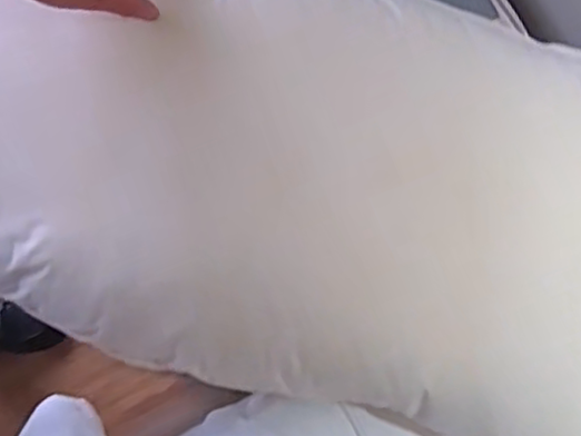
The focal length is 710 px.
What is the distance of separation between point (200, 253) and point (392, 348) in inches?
6.72

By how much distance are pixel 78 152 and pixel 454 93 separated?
320 millimetres

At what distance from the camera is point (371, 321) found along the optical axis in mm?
581

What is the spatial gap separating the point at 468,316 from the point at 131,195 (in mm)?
287

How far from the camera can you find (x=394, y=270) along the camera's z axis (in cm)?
58.7

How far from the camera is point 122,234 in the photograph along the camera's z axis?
59.4 cm

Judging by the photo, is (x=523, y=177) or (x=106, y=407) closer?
(x=523, y=177)

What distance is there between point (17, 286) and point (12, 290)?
0.58 inches

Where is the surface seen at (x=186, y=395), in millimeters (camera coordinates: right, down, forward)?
(-179, 298, 1242)

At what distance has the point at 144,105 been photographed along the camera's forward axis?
59.1cm

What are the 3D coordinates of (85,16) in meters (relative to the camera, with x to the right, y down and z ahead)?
(-0.169, -0.167, 0.563)

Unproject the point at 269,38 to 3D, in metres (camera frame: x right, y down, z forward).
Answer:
(-0.017, -0.152, 0.589)

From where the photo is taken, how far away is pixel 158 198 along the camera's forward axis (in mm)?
597

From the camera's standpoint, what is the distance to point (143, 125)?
594 mm

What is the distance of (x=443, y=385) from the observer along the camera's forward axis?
1.917 ft

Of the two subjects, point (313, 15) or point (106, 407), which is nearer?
point (313, 15)

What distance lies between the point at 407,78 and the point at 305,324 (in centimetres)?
21.8

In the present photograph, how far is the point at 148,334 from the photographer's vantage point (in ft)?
1.954

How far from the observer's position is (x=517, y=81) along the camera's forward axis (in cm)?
61.1

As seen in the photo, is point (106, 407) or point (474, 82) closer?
point (474, 82)

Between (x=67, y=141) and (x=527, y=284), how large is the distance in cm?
38.8
